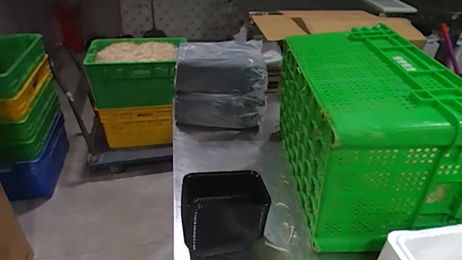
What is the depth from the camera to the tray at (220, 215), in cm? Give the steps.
Edge pixels: (180, 208), (270, 208)
Real size parallel to the image plane ≈ 21.0 cm
Size in pixels = 270 - 180 = 90 px
Focal length ≈ 320 px
Distance = focal length × real size / size in pixels = 320 × 21.0 / 90 = 74.7 cm
